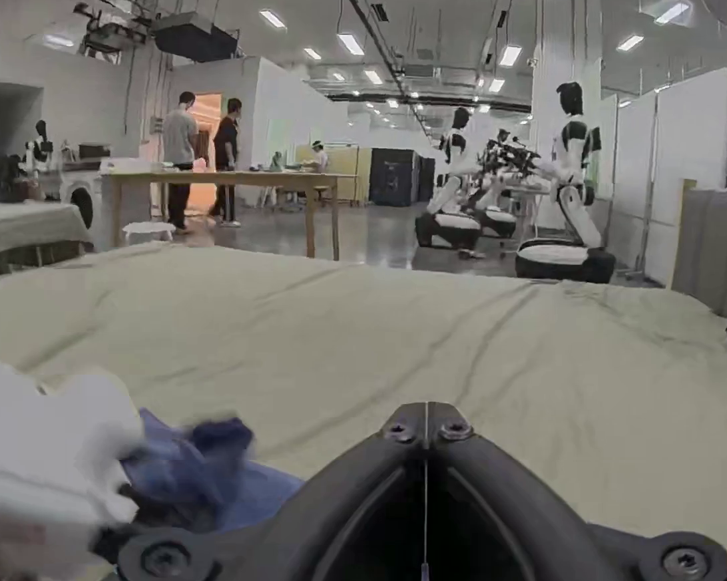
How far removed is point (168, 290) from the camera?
869mm

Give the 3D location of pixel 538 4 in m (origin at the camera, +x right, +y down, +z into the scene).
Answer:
(2.762, -4.738, 4.551)

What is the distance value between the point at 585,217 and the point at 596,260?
0.332 metres

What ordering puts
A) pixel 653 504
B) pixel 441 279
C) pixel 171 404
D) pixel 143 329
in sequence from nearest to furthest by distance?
pixel 653 504 < pixel 171 404 < pixel 143 329 < pixel 441 279

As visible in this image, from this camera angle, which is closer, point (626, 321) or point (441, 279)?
point (626, 321)

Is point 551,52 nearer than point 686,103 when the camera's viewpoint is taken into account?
No

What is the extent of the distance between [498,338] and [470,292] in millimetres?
307

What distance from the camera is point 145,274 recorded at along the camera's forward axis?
38.72 inches

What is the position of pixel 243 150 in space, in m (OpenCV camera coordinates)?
(-2.421, -2.655, 6.900)

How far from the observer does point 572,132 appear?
2.092 meters

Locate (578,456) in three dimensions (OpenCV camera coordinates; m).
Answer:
(0.228, 0.193, 0.350)

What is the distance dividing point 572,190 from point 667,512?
2532mm

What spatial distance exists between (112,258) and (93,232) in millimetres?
1859

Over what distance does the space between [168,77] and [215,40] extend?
1759 millimetres

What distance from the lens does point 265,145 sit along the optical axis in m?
7.073

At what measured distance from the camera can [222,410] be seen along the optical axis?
0.439 m

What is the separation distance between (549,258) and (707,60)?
8.542m

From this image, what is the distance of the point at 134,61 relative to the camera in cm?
615.5

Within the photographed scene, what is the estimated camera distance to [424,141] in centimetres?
763.9

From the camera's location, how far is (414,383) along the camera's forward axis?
0.528m

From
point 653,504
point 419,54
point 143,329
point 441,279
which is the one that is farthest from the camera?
point 419,54

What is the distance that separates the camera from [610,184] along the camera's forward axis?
3489mm

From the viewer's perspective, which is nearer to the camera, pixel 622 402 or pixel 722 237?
pixel 622 402
